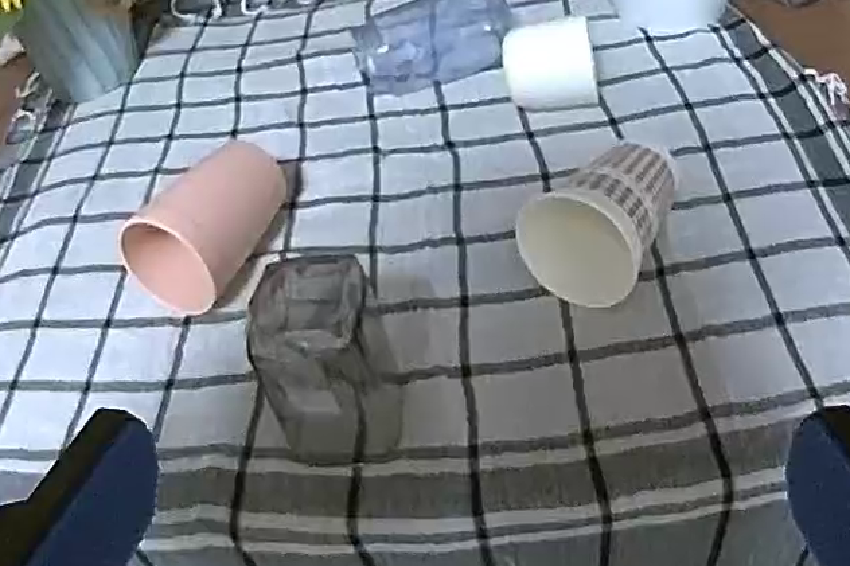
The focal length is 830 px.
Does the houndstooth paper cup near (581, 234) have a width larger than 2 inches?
yes
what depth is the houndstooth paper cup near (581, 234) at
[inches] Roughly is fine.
18
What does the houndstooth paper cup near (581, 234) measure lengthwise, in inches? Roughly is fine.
4
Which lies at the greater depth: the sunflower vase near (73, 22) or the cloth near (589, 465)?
sunflower vase
